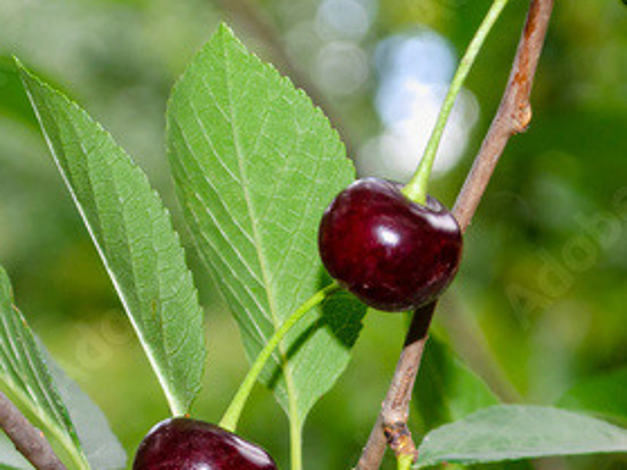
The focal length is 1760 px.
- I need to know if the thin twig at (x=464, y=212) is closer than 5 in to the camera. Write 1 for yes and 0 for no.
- 0
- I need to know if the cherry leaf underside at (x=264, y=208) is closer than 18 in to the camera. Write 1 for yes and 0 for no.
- 1
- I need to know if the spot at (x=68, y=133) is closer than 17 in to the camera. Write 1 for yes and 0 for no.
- 1
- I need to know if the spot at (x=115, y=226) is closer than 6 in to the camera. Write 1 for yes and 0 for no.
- 0
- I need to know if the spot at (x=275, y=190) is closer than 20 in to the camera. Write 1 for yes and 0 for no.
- 1
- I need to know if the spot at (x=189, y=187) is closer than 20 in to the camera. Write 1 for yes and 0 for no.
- 1
